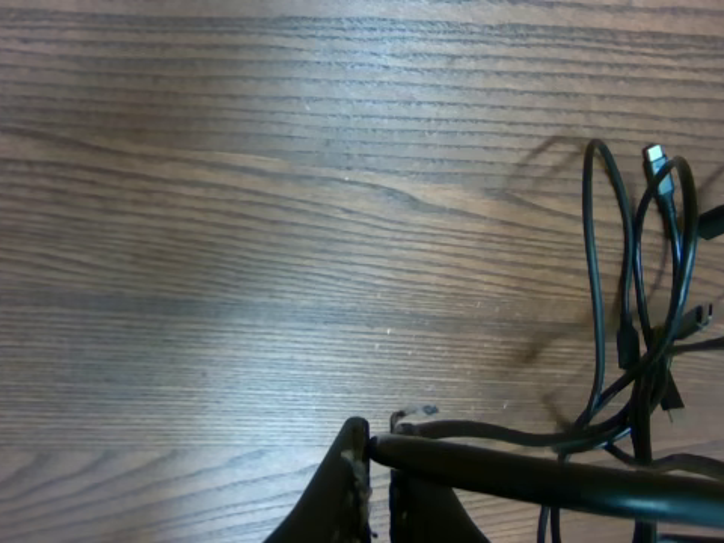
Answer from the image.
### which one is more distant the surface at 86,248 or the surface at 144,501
surface at 144,501

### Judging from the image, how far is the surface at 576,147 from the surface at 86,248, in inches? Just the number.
10

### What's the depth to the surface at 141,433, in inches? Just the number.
10

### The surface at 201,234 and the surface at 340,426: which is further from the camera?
surface at 340,426

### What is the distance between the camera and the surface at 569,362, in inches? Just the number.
12

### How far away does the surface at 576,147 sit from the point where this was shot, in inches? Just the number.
10

